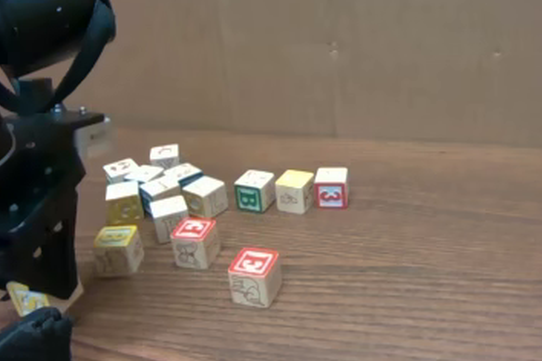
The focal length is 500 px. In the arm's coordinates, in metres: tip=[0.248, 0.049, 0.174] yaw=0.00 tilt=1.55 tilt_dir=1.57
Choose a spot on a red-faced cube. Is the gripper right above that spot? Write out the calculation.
Red-faced cube: at (333, 176)
Going straight down, the gripper lands: below the picture
Error right in the picture ≈ -0.011 m
Error up in the picture ≈ 0.360 m
Picture right, in the arm's axes = (cos(yaw), sin(yaw)) = (cos(0.00), sin(0.00)) = (1.000, 0.000)
Picture up, in the arm's axes = (-sin(yaw), cos(yaw)) = (0.000, 1.000)
Move = error right × picture right + error up × picture up = -0.011 × (1.000, 0.000) + 0.360 × (0.000, 1.000) = (-0.011, 0.360) m
New position = tip + move = (0.248, 0.049) + (-0.011, 0.360) = (0.237, 0.409) m
Distance to move = √((-0.011)² + 0.360²) = 0.360 m
Lined up (within 0.02 m)? 0.360 ≥ 0.02, so no
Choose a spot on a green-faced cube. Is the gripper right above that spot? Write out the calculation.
Green-faced cube: at (254, 184)
Going straight down, the gripper lands: below the picture
Error right in the picture ≈ -0.087 m
Error up in the picture ≈ 0.353 m
Picture right, in the arm's axes = (cos(yaw), sin(yaw)) = (cos(0.00), sin(0.00)) = (1.000, 0.000)
Picture up, in the arm's axes = (-sin(yaw), cos(yaw)) = (0.000, 1.000)
Move = error right × picture right + error up × picture up = -0.087 × (1.000, 0.000) + 0.353 × (0.000, 1.000) = (-0.087, 0.353) m
New position = tip + move = (0.248, 0.049) + (-0.087, 0.353) = (0.161, 0.402) m
Distance to move = √((-0.087)² + 0.353²) = 0.364 m
Lined up (within 0.02 m)? 0.364 ≥ 0.02, so no
